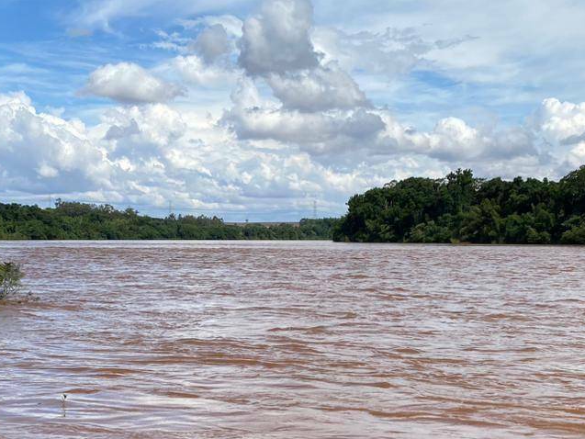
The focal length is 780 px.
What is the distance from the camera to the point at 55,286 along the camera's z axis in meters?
27.3

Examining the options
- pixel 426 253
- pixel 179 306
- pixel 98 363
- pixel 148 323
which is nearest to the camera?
pixel 98 363

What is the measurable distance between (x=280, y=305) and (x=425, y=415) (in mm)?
12207

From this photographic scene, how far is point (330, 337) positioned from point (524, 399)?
5334 mm

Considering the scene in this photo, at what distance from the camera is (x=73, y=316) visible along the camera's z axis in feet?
56.8

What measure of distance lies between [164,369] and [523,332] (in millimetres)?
6935

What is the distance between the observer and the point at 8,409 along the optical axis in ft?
25.4

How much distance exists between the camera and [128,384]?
9.09 m

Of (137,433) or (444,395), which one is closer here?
(137,433)

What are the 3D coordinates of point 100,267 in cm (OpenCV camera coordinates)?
(-1046, 265, 4199)

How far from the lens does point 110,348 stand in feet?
39.9

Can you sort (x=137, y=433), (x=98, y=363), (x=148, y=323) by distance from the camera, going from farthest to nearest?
(x=148, y=323)
(x=98, y=363)
(x=137, y=433)

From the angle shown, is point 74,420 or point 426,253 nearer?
point 74,420

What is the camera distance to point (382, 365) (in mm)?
10501

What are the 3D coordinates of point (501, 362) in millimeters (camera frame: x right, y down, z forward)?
(2880, 1978, 10744)

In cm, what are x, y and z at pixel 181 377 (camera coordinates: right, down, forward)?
(-139, 198, 963)

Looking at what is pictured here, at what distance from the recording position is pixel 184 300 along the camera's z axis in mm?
21027

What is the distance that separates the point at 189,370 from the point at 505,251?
6586 cm

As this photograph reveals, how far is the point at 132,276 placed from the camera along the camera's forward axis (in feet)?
109

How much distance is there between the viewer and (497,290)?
24591 millimetres

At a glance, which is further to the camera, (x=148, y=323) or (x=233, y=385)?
(x=148, y=323)

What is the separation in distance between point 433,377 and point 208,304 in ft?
35.7

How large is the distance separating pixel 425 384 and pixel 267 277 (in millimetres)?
23608
